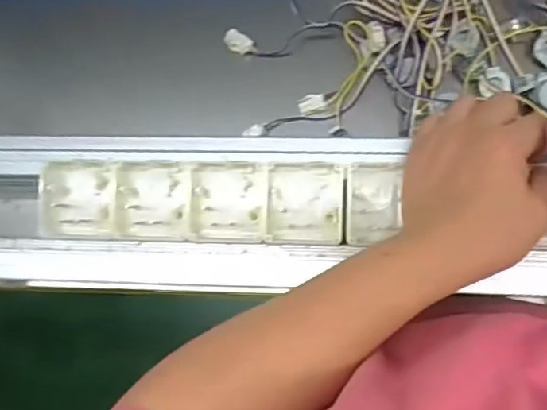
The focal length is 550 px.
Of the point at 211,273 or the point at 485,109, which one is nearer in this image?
the point at 485,109

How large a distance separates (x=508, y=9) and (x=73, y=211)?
1.334 feet

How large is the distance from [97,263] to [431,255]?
8.67 inches

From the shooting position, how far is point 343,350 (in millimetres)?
285

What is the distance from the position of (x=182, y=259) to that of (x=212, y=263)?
2.0 centimetres

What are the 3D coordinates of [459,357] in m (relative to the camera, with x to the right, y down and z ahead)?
(0.100, 0.082, 0.292)

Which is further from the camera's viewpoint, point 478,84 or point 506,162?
point 478,84

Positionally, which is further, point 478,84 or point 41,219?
point 478,84

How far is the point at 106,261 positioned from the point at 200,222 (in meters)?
0.070

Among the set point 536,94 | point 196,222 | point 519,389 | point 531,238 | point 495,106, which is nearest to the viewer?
point 519,389

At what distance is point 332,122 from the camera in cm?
48.2

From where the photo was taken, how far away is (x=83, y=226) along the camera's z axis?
0.378 meters

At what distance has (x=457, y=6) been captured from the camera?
0.466 metres

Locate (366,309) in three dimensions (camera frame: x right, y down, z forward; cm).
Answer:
(4.9, 5.5, 28.9)

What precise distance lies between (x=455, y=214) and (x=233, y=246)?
144 millimetres

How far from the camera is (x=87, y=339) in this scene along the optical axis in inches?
70.35

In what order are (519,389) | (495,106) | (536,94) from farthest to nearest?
(536,94), (495,106), (519,389)

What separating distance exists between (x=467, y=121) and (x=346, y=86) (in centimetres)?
18.7

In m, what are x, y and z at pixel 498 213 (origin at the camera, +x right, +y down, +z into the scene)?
(0.118, 0.004, 0.285)

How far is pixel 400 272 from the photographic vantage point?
11.42 inches

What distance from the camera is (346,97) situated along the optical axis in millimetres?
489

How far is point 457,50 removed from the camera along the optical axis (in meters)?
0.476

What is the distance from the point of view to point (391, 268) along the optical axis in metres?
0.291
